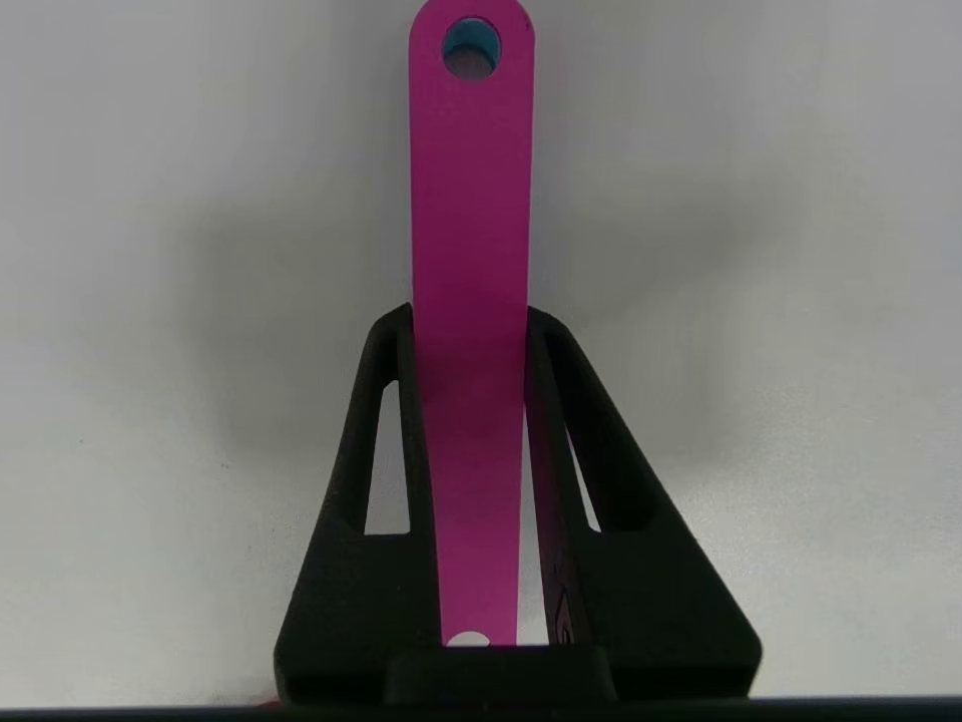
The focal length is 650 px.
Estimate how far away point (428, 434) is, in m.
0.12
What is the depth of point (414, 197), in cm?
10.1
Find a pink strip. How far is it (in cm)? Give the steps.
Position in the image: (471, 201)
Endpoints: (414, 322), (526, 322)
Apparent span = 526 - 414 = 112 px
True span ≈ 1.9 cm
Depth = focal length × true span / apparent span = 650 × 1.9 / 112 = 11.0 cm
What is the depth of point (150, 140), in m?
0.12
